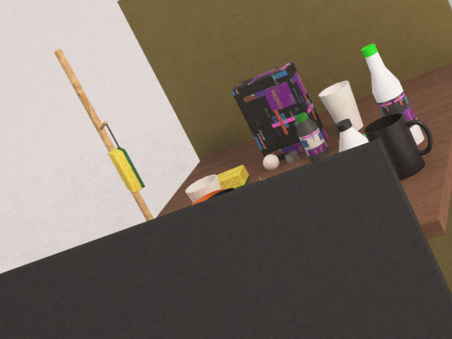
Operator: Which one is more in the foreground, the sponge near column 126, row 169 or the bottle near column 311, row 138?
Robot: the sponge
Operator: Which is farther from the spot the photo was taken from, the mug near column 400, row 143 or the ball near column 271, row 162?
Robot: the ball
Operator: Checking: how far is the point at column 228, row 174 from my camera right now?
Robot: 2.25 meters
